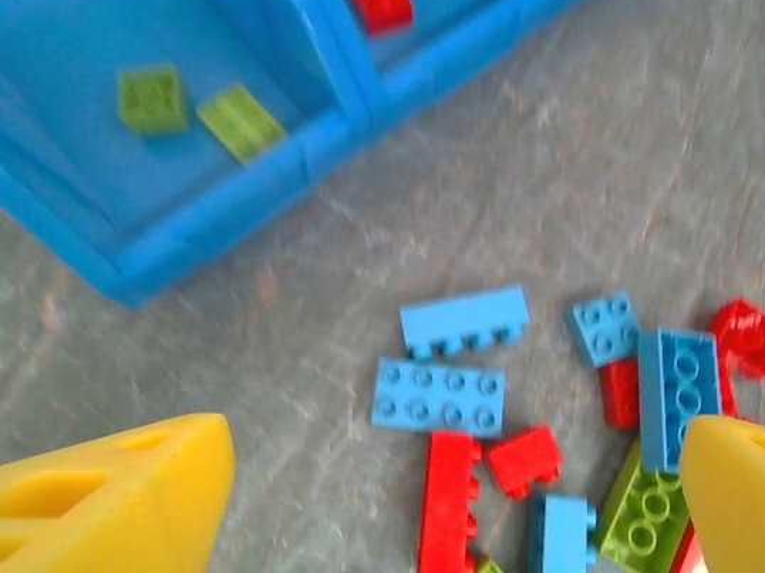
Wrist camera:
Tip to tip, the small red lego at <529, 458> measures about 3 cm.
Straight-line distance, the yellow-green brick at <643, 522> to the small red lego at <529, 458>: 6 cm.
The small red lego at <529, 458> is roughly 2 cm across.
